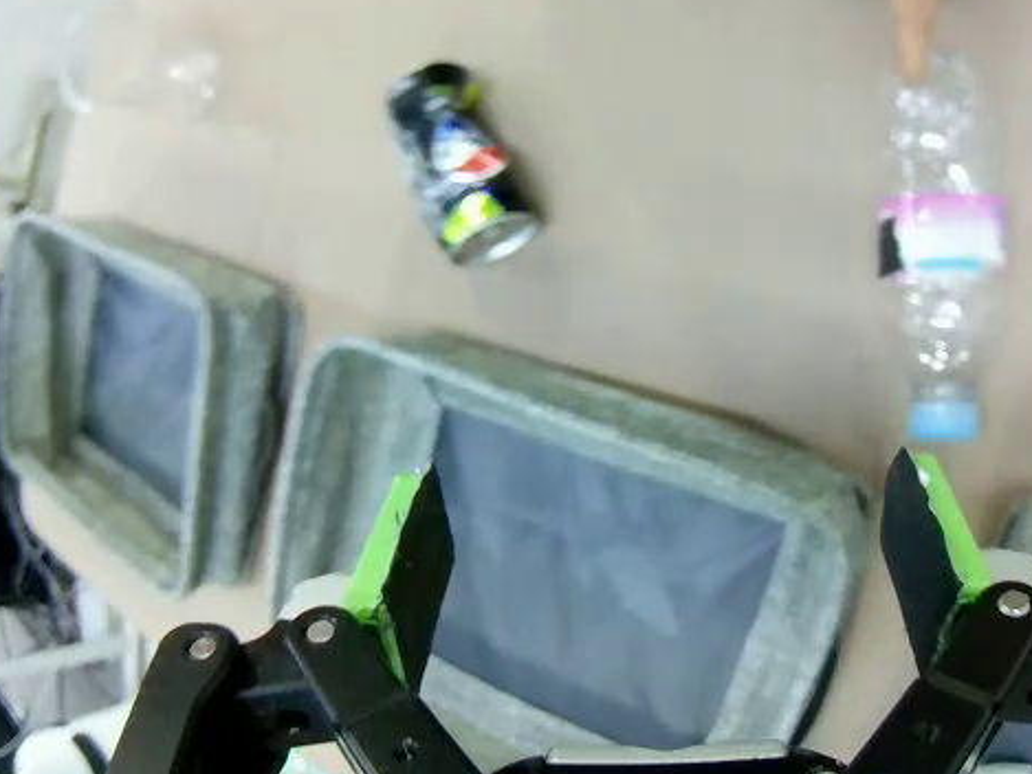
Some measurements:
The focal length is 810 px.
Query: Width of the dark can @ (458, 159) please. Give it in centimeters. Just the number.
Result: 5.5
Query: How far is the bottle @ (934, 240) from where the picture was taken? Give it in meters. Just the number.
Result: 0.313
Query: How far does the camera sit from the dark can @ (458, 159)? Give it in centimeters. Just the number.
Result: 41.9
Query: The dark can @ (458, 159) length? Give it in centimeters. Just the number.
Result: 11.5
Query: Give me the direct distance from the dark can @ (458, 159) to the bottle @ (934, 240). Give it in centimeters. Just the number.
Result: 24.1
